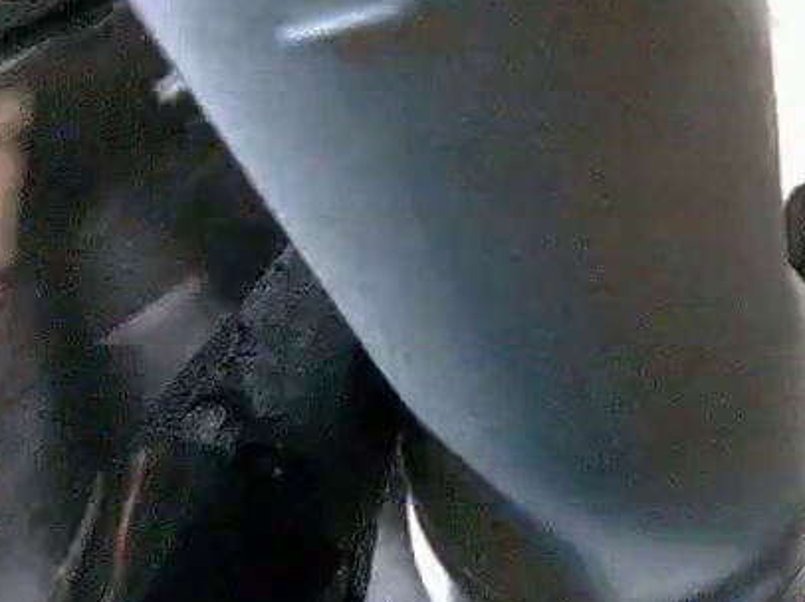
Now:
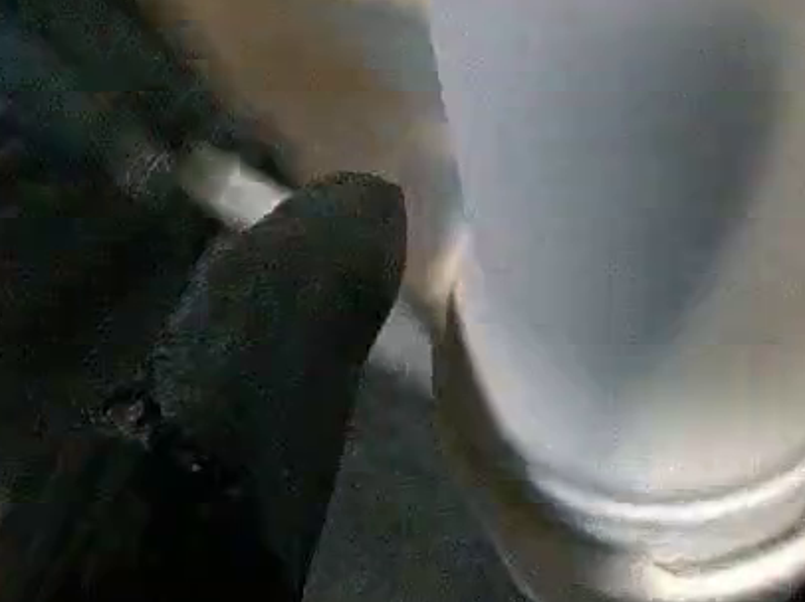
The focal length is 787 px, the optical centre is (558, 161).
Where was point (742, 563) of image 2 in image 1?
out of view
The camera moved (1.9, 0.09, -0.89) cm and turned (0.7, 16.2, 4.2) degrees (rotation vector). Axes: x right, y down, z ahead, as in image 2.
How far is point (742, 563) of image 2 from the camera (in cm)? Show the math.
Same point in image 1: out of view, so can't triangulate
Depth ~ 8.2 cm
